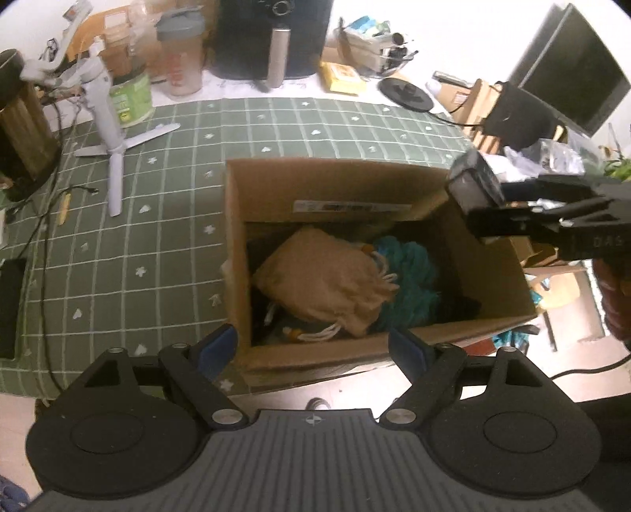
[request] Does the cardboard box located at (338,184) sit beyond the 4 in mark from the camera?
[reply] yes
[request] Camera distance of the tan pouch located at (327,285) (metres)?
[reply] approximately 0.254 m
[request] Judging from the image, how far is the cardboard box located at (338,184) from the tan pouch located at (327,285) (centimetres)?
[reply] approximately 9.2 cm
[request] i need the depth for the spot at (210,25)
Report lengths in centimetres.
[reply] approximately 49.8 cm
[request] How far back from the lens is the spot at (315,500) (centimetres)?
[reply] approximately 3.7 cm
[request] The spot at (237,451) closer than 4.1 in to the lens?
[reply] yes
